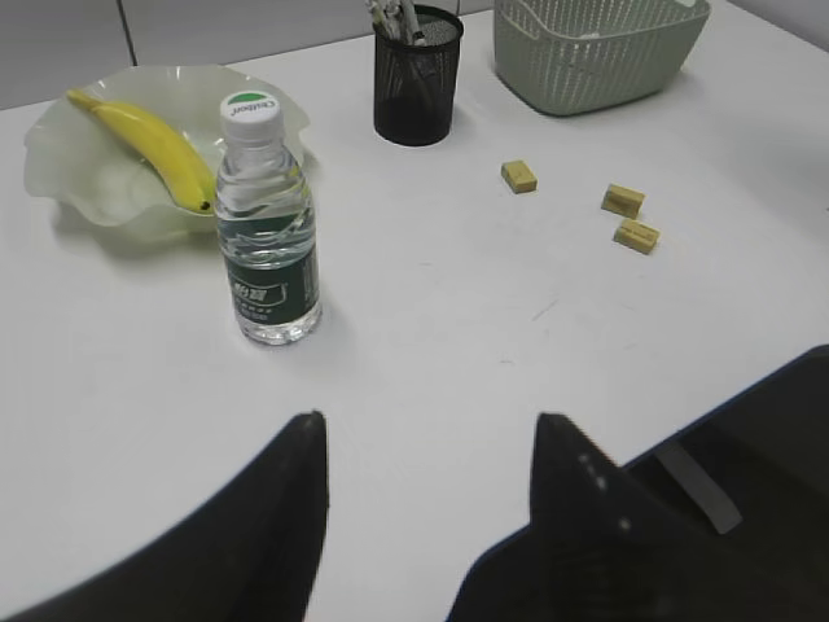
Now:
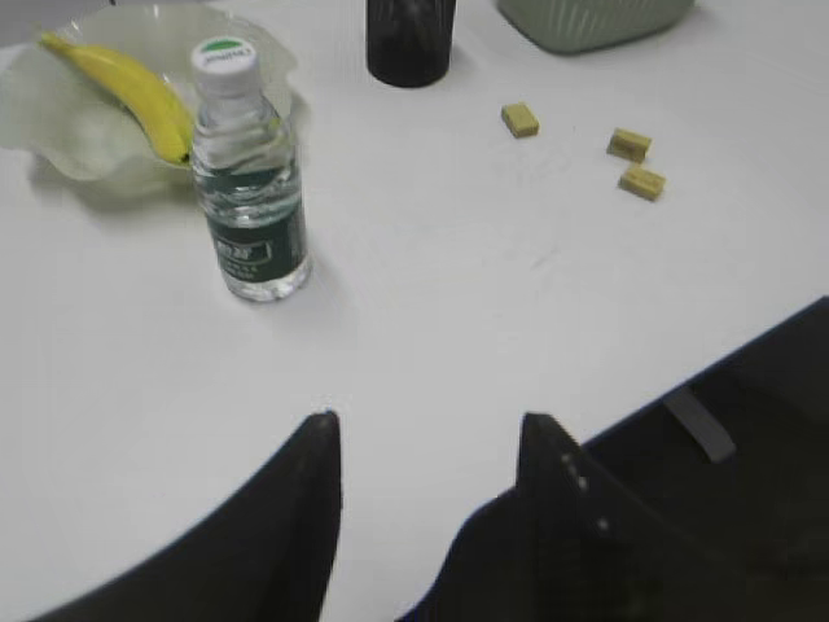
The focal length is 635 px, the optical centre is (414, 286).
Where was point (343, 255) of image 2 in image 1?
[352, 300]
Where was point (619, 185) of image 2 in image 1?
[615, 239]
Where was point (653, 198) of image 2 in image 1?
[647, 252]
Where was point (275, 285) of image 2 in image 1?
[287, 328]
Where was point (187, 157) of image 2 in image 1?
[207, 205]
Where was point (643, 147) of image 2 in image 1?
[636, 202]
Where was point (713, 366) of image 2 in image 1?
[710, 409]
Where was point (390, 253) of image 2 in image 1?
[397, 298]
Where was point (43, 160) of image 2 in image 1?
[67, 207]
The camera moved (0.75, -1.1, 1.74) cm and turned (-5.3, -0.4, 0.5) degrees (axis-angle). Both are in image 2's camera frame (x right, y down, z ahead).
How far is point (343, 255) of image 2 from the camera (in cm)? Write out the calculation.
Match in image 1: (352, 300)
Lens distortion: small
Without the rotation = (352, 300) rotated by (5.3, 0.4, -0.5) degrees = (356, 242)
Shift in x = 356 − 343 = 13 px
Pixels from centre = 356 − 414 = -58 px
Depth = (focal length × move right − pixels from centre × move ahead) ÷ shift = (635 × 0.75 − (-58) × 1.74) ÷ 13 = (476.25 − (-100.92)) ÷ 13 = 577.17 ÷ 13 = 44.4 cm
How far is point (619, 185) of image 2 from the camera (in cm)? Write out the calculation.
Match in image 1: (615, 239)
Lens distortion: small
Without the rotation = (615, 239) rotated by (5.3, 0.4, -0.5) degrees = (622, 177)
Shift in y = 177 − 185 = -8 px, too small to triangulate
Estimated depth ≈ 50.8 cm
